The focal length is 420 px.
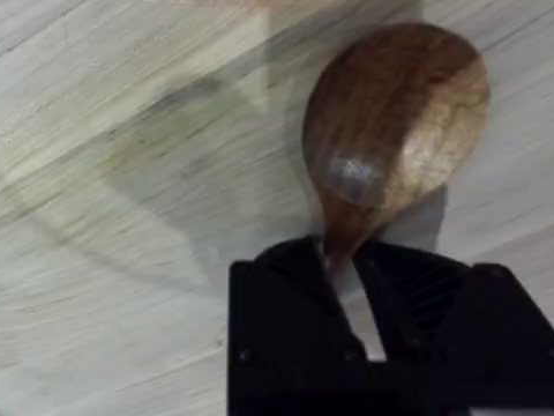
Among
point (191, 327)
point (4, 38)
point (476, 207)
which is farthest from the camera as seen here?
point (191, 327)

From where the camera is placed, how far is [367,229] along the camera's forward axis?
8.37 inches

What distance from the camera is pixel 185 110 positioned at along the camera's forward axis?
0.586 ft

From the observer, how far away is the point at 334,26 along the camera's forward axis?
167 mm

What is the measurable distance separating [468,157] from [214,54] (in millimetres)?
120

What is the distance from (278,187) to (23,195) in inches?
4.81

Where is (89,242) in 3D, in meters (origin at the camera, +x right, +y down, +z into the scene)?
(-0.095, 0.017, 0.206)

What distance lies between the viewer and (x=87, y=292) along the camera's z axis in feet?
0.721

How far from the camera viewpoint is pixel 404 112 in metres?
0.177

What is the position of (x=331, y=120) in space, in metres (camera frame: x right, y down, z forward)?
(0.022, -0.036, 0.178)

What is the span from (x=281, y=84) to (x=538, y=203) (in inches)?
5.29

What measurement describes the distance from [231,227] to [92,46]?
3.92 inches

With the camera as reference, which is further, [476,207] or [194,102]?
[476,207]

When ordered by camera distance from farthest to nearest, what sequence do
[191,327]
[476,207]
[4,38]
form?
[191,327] > [476,207] > [4,38]

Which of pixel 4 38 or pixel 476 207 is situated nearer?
pixel 4 38

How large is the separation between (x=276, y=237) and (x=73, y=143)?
0.104m

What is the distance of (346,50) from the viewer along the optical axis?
167mm

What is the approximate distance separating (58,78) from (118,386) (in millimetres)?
185

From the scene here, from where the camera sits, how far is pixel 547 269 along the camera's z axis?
226mm

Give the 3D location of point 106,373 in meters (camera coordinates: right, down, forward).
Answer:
(-0.104, 0.101, 0.247)

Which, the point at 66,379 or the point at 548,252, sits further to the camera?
the point at 66,379

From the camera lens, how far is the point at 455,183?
202mm

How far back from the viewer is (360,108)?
17.5 cm
